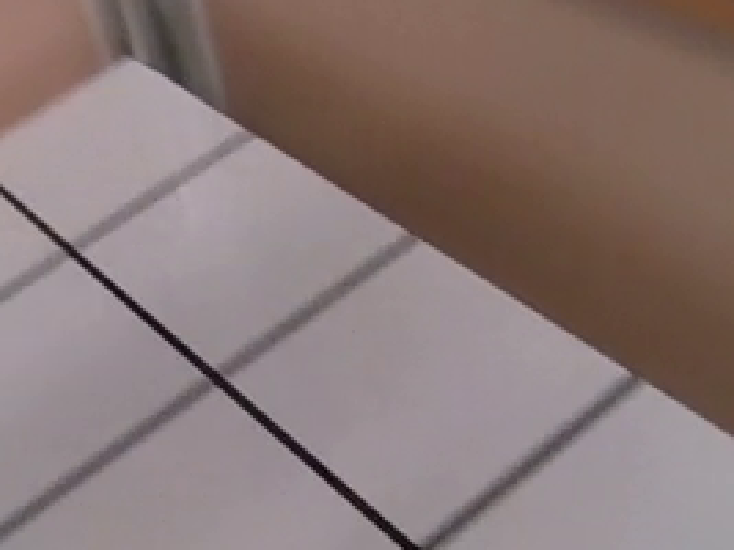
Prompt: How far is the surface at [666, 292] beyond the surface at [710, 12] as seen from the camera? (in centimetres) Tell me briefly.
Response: 5.2 cm more distance.

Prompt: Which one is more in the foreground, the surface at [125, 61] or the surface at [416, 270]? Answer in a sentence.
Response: The closer one is the surface at [416, 270].

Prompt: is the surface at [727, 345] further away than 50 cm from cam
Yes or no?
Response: no

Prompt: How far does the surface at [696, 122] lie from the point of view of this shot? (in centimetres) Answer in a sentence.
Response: It's about 34.0 cm away.

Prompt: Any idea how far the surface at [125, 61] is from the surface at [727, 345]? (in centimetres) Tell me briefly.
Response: Roughly 31.3 cm in a straight line.

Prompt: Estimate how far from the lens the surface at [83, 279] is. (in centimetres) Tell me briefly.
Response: Approximately 42.5 cm.

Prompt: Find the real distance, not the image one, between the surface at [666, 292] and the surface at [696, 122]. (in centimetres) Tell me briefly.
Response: approx 6.0 cm

